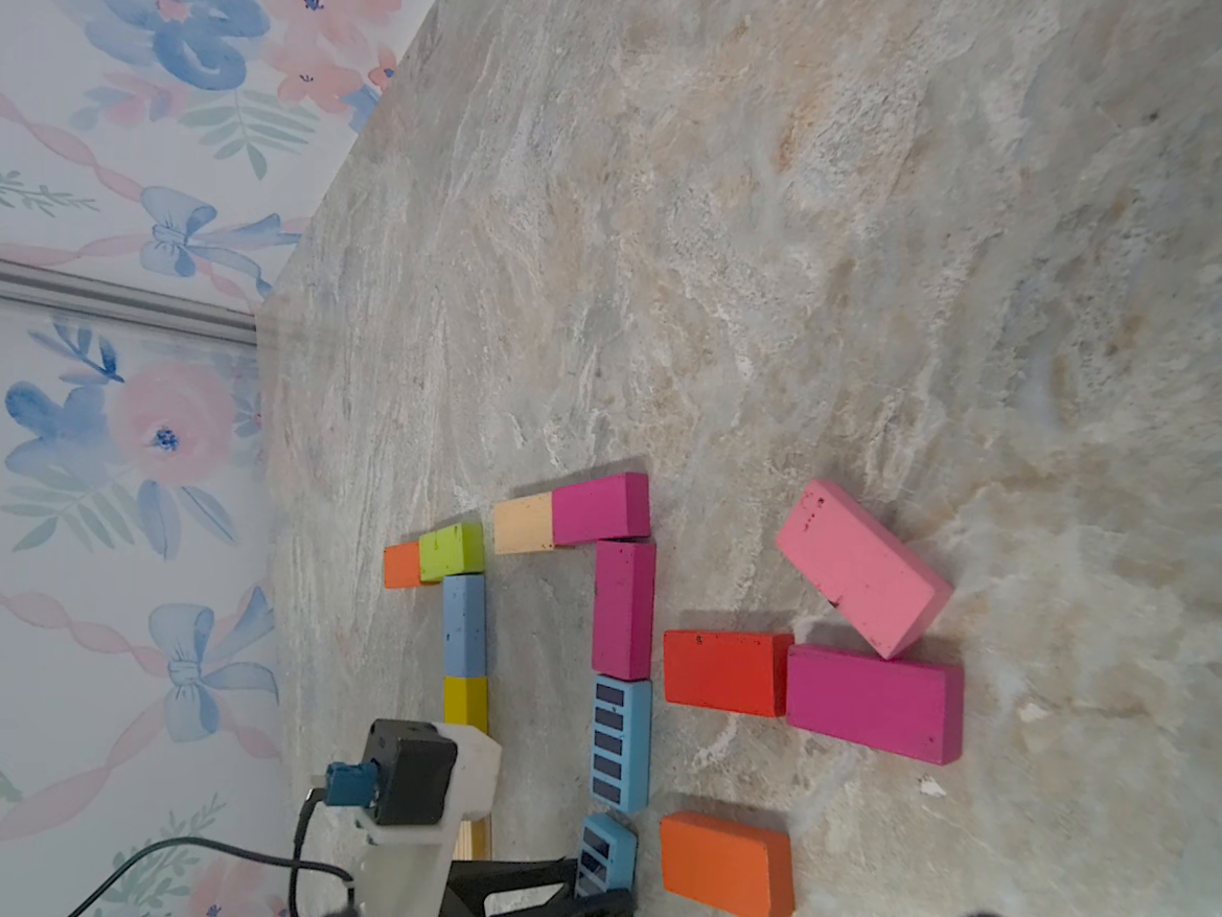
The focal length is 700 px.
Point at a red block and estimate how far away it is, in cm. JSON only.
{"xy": [727, 668], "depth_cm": 29.0}
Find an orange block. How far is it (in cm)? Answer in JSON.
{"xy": [727, 864], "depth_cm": 28.8}
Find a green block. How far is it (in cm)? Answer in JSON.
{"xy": [455, 550], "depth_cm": 45.4}
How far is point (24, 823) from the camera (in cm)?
66.1
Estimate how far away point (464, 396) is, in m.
0.479
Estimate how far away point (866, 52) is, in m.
0.264
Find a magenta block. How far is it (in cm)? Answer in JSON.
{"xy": [894, 707], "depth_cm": 23.7}
